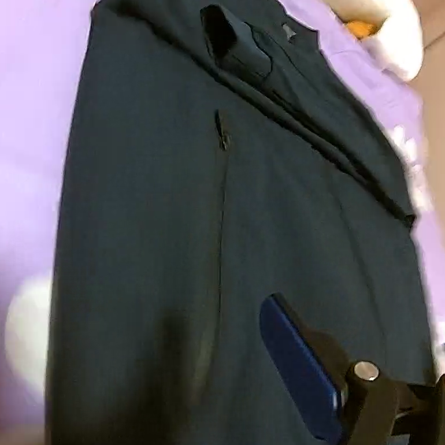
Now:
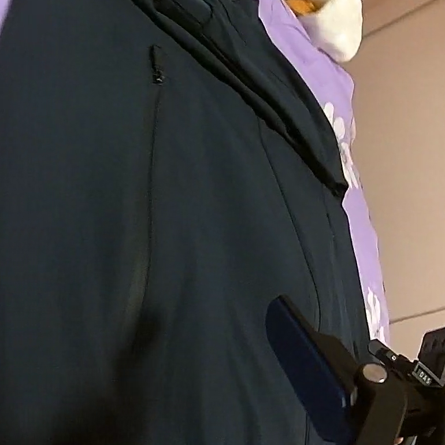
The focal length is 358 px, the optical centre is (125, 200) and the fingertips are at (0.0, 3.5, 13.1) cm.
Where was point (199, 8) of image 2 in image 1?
[260, 60]
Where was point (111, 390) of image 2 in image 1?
[179, 434]
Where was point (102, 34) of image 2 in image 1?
[169, 107]
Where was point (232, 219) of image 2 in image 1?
[300, 273]
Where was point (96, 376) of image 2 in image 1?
[168, 426]
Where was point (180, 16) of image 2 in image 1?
[242, 71]
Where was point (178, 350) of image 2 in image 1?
[243, 401]
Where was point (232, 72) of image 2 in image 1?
[298, 121]
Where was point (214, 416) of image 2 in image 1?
out of view
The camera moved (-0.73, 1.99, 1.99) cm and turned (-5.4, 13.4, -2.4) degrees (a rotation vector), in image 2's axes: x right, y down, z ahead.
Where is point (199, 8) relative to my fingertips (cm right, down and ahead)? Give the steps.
In image 1: (260, 60)
Lens distortion: too large to triangulate
Depth by eye ≈ 27.9 cm
Right of the camera ≈ 6.5 cm
Down from the camera ≈ -17.1 cm
Offset = (right, down, depth) - fingertips = (6.5, -17.1, 27.9) - (0.0, 3.5, 13.1) = (6.5, -20.6, 14.8) cm
Between the fingers? no
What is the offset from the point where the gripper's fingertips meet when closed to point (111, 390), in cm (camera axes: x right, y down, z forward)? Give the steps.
In image 1: (179, 434)
Lens distortion: too large to triangulate
Depth by eye ≈ 12.8 cm
Right of the camera ≈ -0.6 cm
Down from the camera ≈ 7.6 cm
Offset = (right, down, depth) - fingertips = (-0.6, 7.6, 12.8) - (0.0, 3.5, 13.1) = (-0.6, 4.1, -0.3) cm
Between the fingers? no
